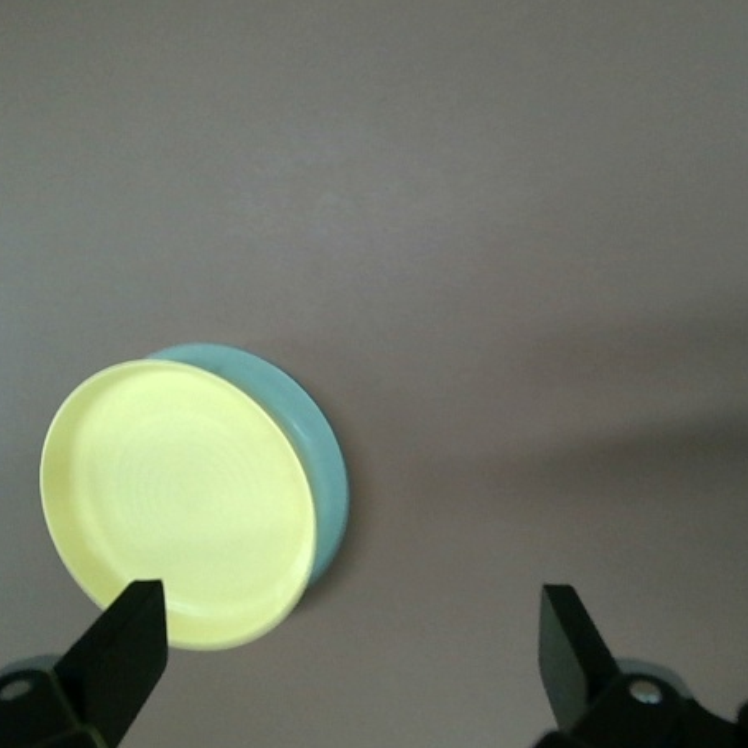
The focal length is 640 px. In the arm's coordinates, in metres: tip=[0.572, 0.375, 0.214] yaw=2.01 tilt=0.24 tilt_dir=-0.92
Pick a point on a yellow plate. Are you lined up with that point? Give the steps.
Yellow plate: at (173, 481)
Where the gripper would land: (467, 410)
Offset right in the image ≈ -0.184 m
Offset up in the image ≈ -0.050 m
Image right, in the arm's axes = (cos(yaw), sin(yaw)) = (cos(2.01), sin(2.01)) = (-0.425, 0.905)
Image up, in the arm's axes = (-sin(yaw), cos(yaw)) = (-0.905, -0.425)
Move = offset right * image right + offset up * image up = -0.184 * (-0.425, 0.905) + (-0.050) * (-0.905, -0.425) = (0.123, -0.145) m
New position = tip + move = (0.572, 0.375) + (0.123, -0.145) = (0.695, 0.230) m
Distance to move = sqrt(0.123^2 + (-0.145)^2) = 0.190 m
Lined up (within 0.02 m)? 0.190 >= 0.02, so no
